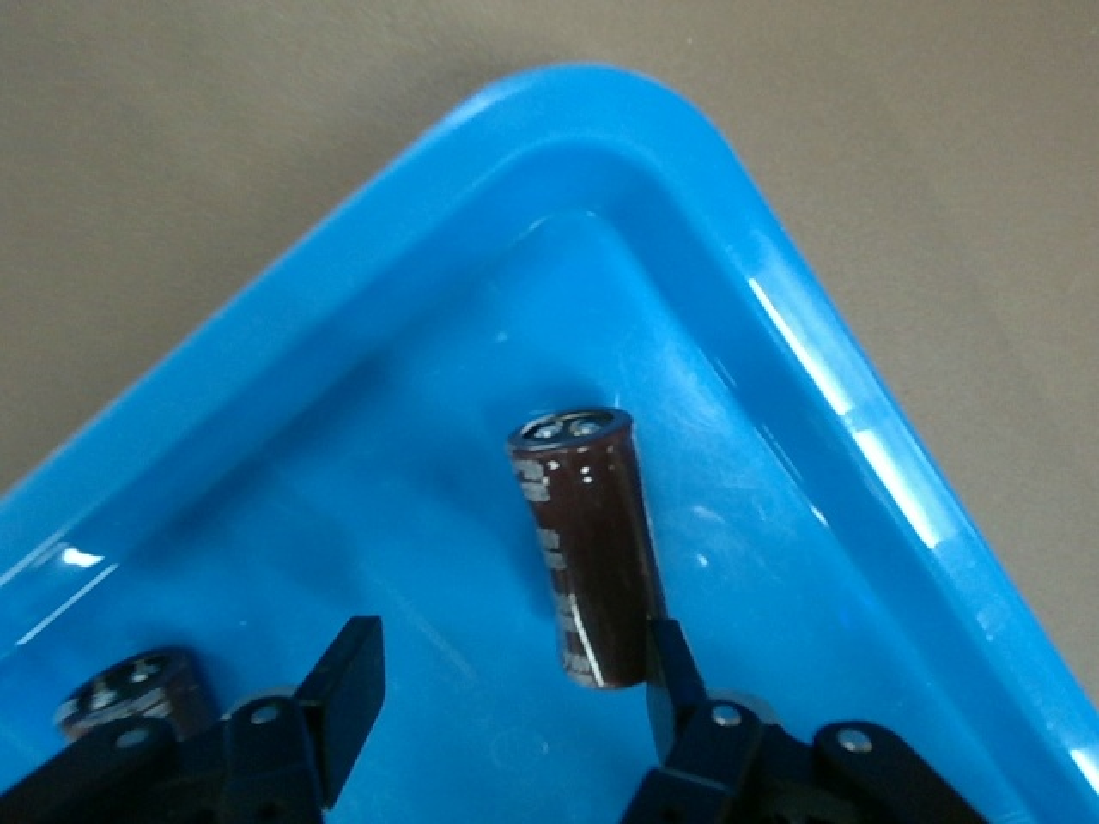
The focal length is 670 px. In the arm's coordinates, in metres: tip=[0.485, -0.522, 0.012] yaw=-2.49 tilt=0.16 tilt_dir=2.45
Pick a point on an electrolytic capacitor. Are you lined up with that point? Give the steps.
Electrolytic capacitor: pixel (588, 541)
Going straight down, the gripper lands at: (514, 640)
Error right in the image ≈ 0.018 m
Error up in the image ≈ 0.039 m
Image right, in the arm's axes = (cos(yaw), sin(yaw)) = (cos(-2.49), sin(-2.49)) = (-0.795, -0.606)
Image up, in the arm's axes = (-sin(yaw), cos(yaw)) = (0.606, -0.795)
Move = error right × image right + error up × image up = 0.018 × (-0.795, -0.606) + 0.039 × (0.606, -0.795) = (0.009, -0.042) m
New position = tip + move = (0.485, -0.522) + (0.009, -0.042) = (0.494, -0.564) m
Distance to move = √(0.009² + (-0.042)²) = 0.043 m
Lined up (within 0.02 m)? 0.043 ≥ 0.02, so no
